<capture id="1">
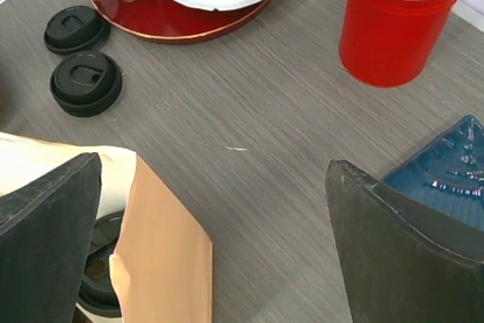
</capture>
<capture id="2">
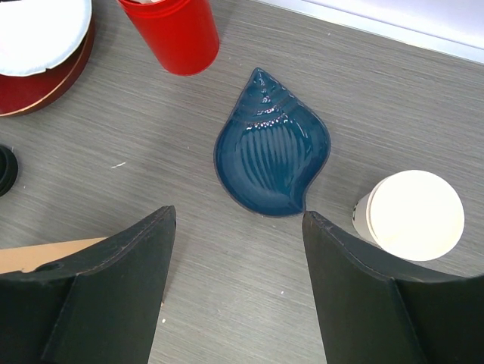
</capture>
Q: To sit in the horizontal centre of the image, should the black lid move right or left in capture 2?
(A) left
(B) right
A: B
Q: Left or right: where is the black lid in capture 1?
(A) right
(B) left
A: B
